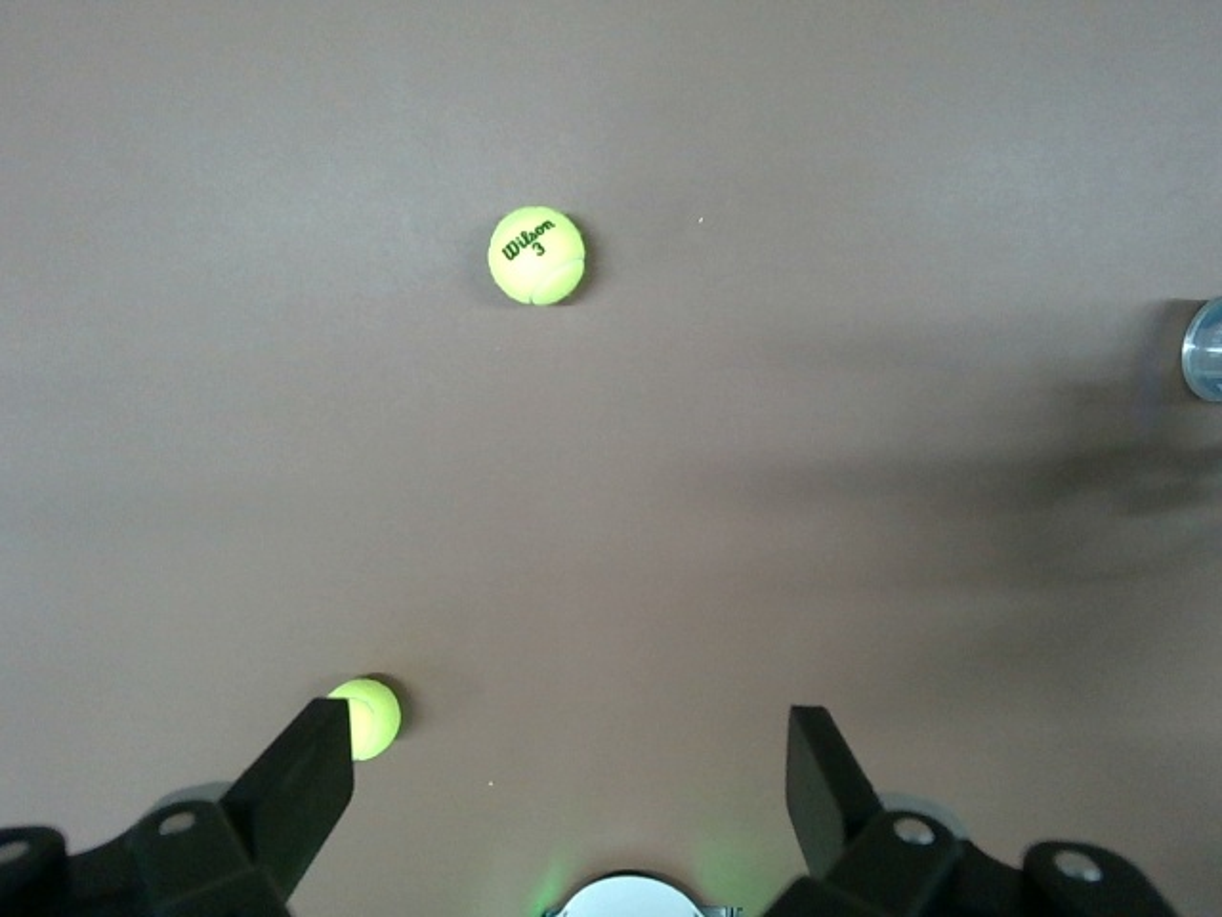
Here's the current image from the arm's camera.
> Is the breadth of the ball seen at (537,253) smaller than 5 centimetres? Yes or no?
No
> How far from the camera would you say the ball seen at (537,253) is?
About 51.2 centimetres
